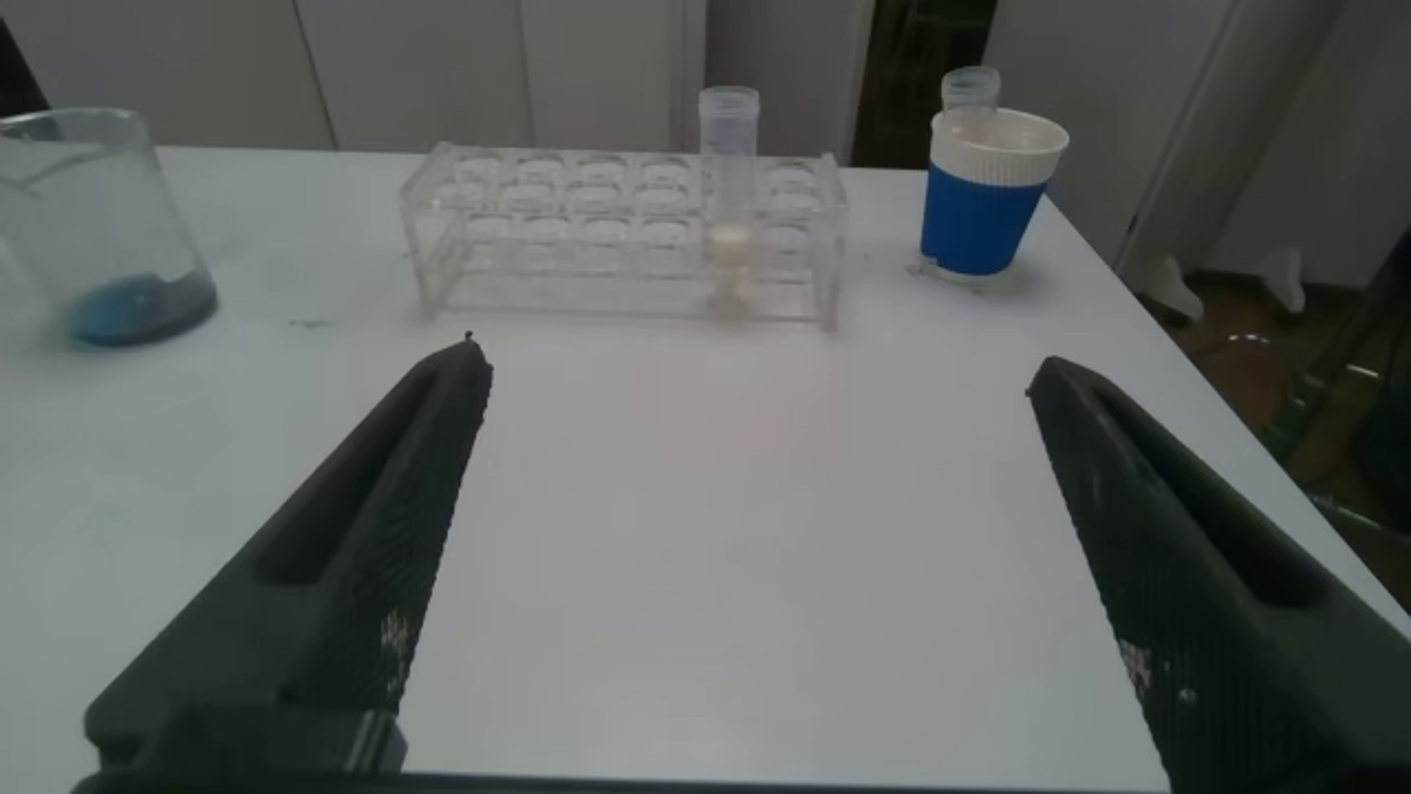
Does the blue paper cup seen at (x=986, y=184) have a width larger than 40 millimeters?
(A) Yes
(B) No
A
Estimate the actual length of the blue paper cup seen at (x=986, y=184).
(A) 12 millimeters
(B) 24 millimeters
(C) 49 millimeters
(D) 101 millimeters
D
